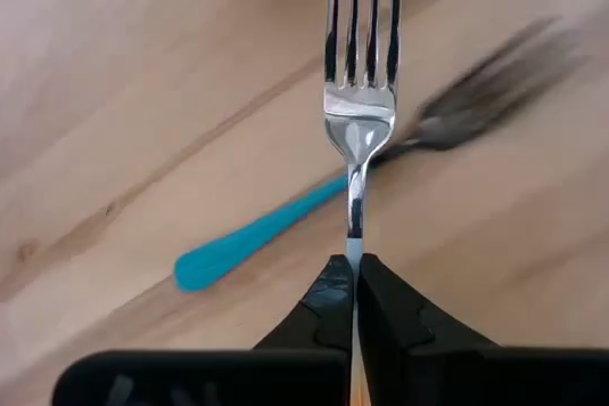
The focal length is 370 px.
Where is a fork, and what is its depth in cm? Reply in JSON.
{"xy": [359, 102], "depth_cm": 10.8}
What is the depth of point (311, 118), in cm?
16.9
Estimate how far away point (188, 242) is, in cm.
18.1
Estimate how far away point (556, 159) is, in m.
0.144
